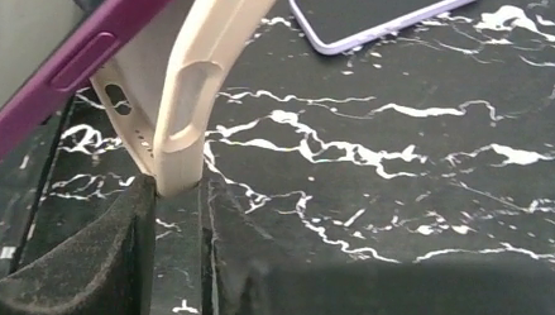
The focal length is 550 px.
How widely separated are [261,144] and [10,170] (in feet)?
0.69

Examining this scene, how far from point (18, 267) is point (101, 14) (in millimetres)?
369

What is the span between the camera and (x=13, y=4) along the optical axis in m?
0.10

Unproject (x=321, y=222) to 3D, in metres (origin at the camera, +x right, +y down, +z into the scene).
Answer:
(0.028, 0.043, 0.382)

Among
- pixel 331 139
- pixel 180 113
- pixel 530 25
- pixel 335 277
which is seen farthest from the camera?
pixel 530 25

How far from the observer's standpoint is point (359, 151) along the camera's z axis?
405 mm

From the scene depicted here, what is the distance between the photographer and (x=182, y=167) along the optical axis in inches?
4.95

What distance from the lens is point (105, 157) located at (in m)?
0.43

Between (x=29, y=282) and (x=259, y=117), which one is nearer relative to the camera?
(x=29, y=282)

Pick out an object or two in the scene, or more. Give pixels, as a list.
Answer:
- purple phone (137, 12)

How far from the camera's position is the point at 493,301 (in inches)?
1.42

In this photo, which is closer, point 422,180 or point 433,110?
point 422,180

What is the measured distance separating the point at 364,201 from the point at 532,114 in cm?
13.5

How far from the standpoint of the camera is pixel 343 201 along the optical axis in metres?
0.39

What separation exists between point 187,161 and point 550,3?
16.68 inches

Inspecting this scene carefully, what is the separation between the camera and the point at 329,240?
0.37 m

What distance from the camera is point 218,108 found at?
438 millimetres

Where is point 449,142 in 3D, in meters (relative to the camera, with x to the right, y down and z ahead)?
(0.119, -0.011, 0.402)
